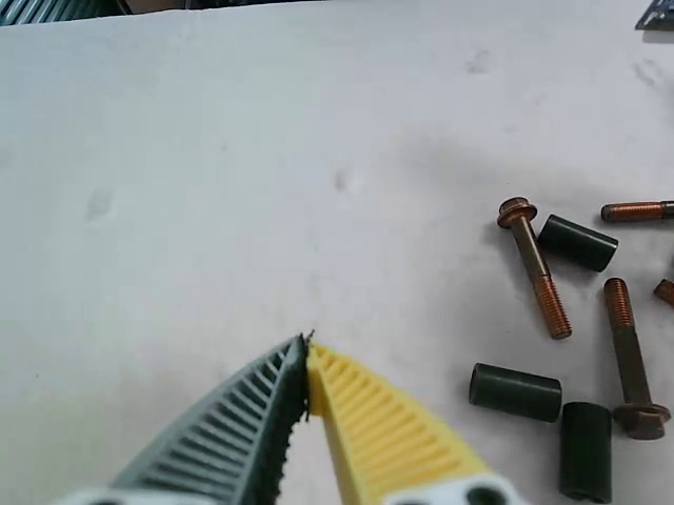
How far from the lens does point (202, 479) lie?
0.079 m

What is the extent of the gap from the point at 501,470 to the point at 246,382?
139 millimetres

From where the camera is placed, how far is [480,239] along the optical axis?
0.254m

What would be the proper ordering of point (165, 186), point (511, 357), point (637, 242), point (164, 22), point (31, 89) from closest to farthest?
point (511, 357) < point (637, 242) < point (165, 186) < point (31, 89) < point (164, 22)

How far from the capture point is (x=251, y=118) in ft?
1.039

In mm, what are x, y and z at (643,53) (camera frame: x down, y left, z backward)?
(-140, -213, -329)

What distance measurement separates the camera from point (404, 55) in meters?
0.343

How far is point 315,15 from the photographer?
1.235 ft

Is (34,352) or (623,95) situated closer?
(34,352)

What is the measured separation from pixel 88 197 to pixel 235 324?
0.131m

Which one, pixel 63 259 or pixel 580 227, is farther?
pixel 63 259

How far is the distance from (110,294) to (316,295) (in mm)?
108

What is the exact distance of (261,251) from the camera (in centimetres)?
25.8

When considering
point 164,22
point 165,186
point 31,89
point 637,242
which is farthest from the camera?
point 164,22

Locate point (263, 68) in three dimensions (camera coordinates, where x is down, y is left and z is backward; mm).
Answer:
(-134, 53, -344)

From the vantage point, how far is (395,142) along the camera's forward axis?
29.7 centimetres

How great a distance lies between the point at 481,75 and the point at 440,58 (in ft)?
0.108

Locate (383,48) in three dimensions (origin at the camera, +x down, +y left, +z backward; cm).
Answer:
(-15.0, -3.4, -34.8)

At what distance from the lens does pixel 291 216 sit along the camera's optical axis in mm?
270

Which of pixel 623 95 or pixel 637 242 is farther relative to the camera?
pixel 623 95

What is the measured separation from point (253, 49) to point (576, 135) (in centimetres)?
23.3

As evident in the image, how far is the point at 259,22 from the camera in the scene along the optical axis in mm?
375

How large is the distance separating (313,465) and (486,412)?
0.077 metres
